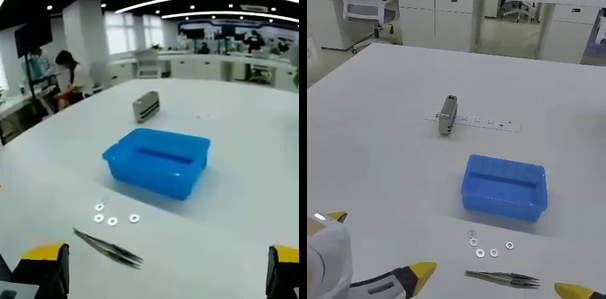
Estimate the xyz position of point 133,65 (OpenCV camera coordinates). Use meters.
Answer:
(-0.291, -1.455, 3.040)

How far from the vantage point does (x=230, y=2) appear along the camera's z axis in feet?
12.487

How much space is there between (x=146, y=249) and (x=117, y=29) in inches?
241.24

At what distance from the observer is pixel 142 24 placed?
553.9cm

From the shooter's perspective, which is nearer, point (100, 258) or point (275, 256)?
point (275, 256)

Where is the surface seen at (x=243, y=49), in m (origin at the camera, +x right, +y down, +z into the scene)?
(2.540, -2.841, 4.253)

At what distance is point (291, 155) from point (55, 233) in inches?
19.49

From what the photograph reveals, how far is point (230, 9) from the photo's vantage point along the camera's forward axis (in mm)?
4074

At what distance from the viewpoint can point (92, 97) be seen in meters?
0.973

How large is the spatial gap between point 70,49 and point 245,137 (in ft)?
14.499

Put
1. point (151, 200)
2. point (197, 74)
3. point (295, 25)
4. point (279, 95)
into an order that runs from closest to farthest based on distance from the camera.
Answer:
point (151, 200)
point (279, 95)
point (197, 74)
point (295, 25)

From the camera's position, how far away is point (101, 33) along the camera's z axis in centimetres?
380.8

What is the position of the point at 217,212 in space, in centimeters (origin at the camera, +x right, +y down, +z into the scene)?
(10.0, 9.3, 25.6)

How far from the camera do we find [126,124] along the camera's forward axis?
22.75 inches

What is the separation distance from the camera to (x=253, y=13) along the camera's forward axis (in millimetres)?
3774

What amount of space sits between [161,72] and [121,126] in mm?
2630

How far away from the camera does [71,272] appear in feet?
0.647

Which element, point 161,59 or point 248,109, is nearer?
point 248,109

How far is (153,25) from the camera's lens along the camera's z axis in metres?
5.565

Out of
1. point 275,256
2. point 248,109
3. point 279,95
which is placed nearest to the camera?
point 275,256

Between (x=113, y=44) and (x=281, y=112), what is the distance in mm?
5562

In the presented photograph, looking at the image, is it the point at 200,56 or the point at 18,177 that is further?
the point at 200,56

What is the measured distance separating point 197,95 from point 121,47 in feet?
17.887
